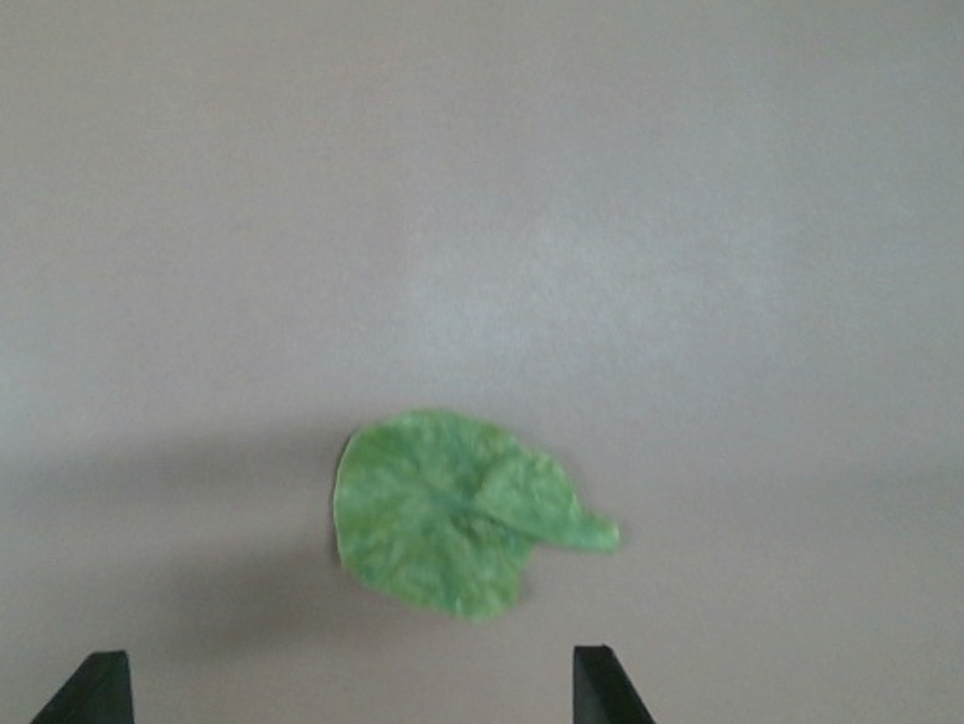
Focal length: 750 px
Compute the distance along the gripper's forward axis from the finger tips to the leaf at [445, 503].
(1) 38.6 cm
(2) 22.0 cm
2
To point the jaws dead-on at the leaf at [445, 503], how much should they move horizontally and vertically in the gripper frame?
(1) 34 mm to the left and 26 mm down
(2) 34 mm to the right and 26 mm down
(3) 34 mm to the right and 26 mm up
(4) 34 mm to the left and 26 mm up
2
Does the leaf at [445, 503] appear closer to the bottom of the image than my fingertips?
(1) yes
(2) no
2
